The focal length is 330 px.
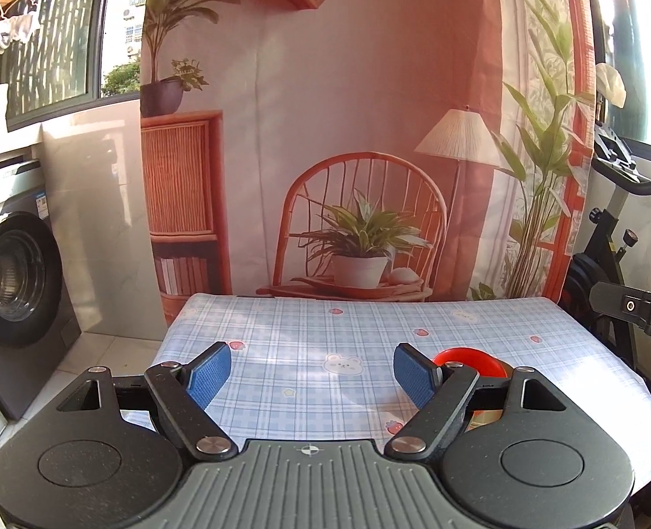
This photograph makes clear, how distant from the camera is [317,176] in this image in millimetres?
700

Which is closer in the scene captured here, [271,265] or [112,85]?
[271,265]

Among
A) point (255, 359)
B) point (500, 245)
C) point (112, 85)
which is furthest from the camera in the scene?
point (112, 85)

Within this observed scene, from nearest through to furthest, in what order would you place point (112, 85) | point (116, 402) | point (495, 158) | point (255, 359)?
1. point (116, 402)
2. point (255, 359)
3. point (495, 158)
4. point (112, 85)

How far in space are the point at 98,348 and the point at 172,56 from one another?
1313 millimetres

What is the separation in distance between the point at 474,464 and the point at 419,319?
0.637 m

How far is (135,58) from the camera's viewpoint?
3.347 ft

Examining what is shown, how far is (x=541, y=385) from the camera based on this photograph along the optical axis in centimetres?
7.9

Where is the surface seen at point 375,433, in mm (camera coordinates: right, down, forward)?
(70, 226, 396)

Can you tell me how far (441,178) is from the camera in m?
0.717

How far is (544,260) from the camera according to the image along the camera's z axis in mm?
819

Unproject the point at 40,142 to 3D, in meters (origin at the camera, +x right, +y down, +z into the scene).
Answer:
(-1.218, -0.533, 0.932)

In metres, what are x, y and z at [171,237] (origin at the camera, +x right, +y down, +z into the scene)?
(-0.372, -0.067, 0.733)

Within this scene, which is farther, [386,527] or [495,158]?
[495,158]

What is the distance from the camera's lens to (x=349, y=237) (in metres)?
0.765

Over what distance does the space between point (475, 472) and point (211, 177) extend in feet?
2.403

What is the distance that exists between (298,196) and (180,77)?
0.386 metres

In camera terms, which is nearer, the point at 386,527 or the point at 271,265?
the point at 386,527

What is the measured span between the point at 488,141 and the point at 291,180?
1.577 ft

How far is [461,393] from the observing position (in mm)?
79

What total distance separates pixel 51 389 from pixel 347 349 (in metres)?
1.291

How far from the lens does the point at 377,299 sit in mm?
837

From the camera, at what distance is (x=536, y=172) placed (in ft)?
2.351
